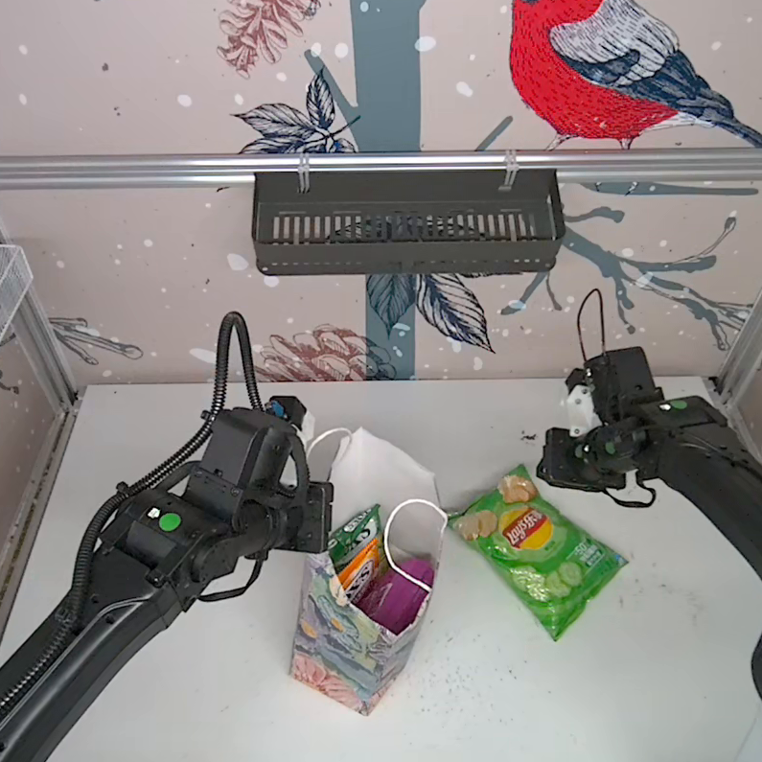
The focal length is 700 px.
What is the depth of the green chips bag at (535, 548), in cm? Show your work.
True size: about 21.5 cm
Edges: (476, 494), (594, 603)
Size in the image = sqrt((594 - 476)^2 + (603 - 494)^2) = 161 px
Depth = focal length * true size / size in the image = 700 * 21.5 / 161 = 93.5 cm
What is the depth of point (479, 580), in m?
0.988
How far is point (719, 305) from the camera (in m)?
1.156
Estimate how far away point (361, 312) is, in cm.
116.7
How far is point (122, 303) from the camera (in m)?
1.150
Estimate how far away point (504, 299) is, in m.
1.153
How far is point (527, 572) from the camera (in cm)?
93.6
